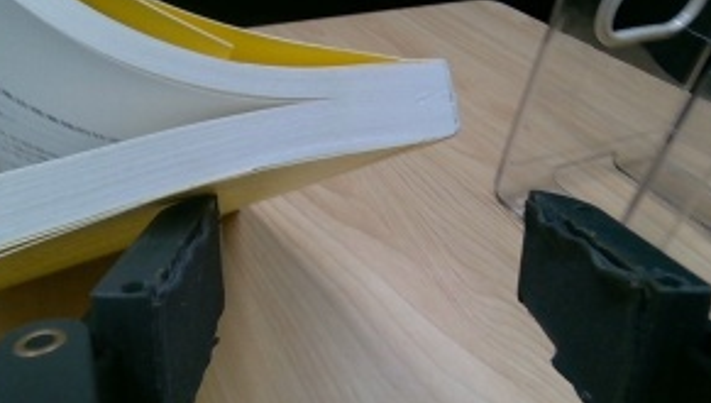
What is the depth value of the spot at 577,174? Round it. 36 centimeters.
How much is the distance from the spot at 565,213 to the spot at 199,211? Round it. 6 centimeters.
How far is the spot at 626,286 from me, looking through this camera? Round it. 7 centimeters.
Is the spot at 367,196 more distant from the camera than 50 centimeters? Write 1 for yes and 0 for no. 0
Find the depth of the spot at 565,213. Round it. 9 centimeters.
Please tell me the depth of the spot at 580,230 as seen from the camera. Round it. 9 centimeters.
